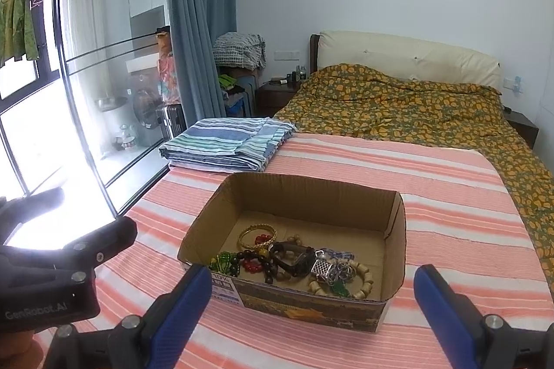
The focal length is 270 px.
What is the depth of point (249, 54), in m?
2.189
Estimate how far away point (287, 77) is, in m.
2.509
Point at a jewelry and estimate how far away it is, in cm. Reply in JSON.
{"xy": [257, 226], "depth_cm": 47.0}
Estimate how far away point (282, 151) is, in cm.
70.6
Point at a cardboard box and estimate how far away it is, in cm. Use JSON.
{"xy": [339, 217], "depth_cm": 46.1}
